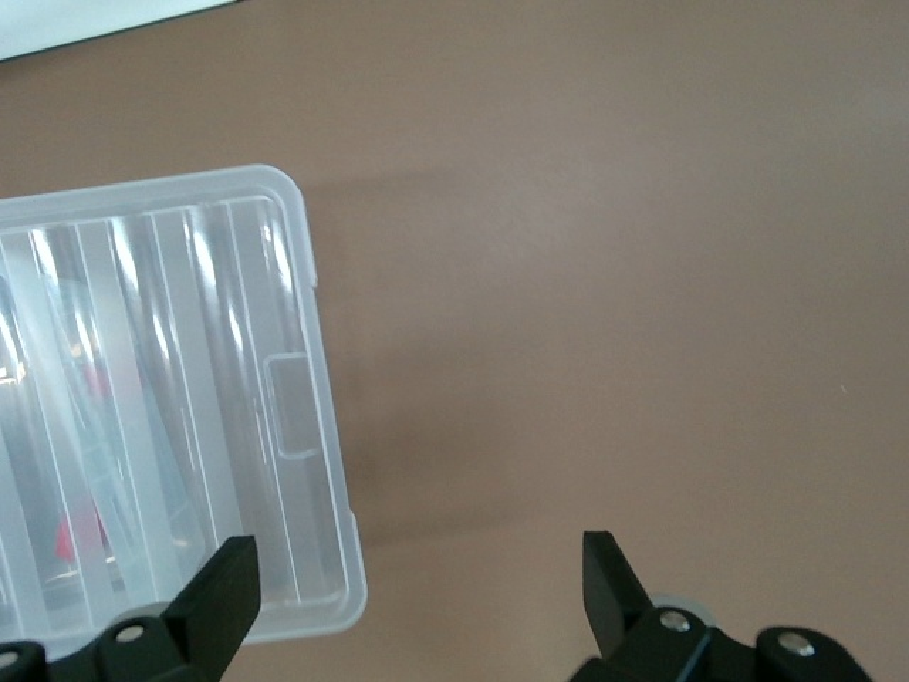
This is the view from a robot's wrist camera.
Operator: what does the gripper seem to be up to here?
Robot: it looks like it's hovering near a clear plastic container, maybe about to handle it.
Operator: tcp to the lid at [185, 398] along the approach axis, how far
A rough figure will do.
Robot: 31 cm
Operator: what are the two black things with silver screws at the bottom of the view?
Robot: the gripper's fingers
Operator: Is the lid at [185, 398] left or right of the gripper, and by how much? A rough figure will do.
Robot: 22 cm left
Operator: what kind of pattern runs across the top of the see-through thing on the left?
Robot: long parallel ridges
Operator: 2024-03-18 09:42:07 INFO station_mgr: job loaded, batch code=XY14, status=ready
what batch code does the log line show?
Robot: XY14
